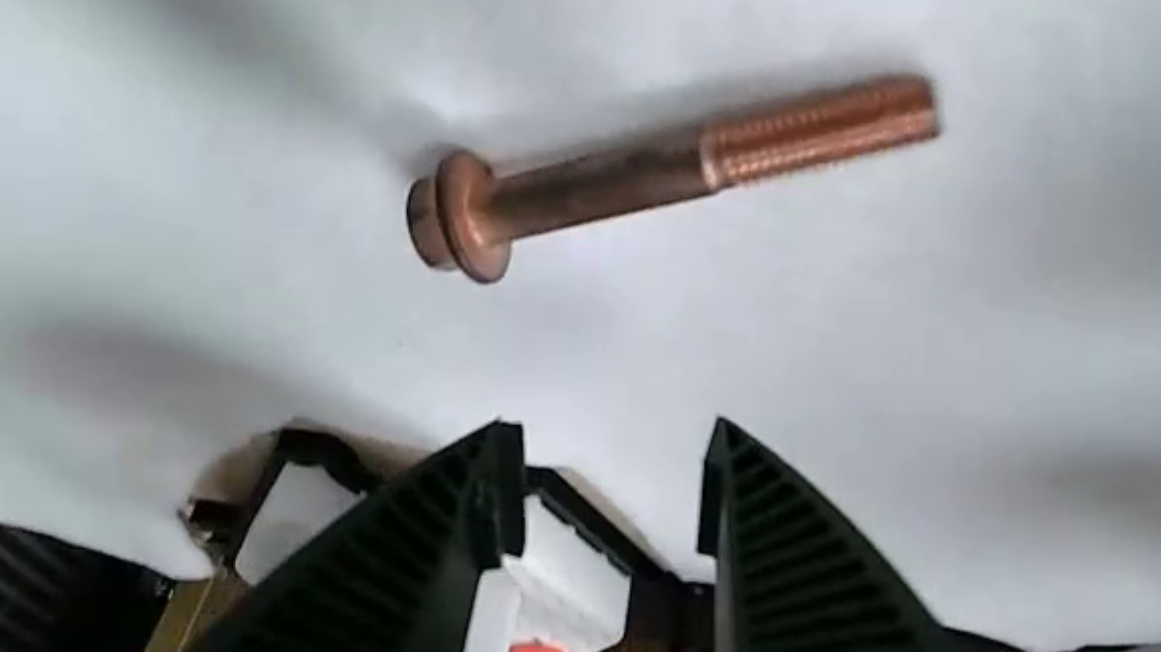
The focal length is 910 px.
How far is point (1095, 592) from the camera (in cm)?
20.8
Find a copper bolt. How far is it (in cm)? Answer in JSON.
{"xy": [469, 212], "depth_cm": 14.2}
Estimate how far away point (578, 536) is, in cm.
23.0
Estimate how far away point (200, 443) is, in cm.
23.7
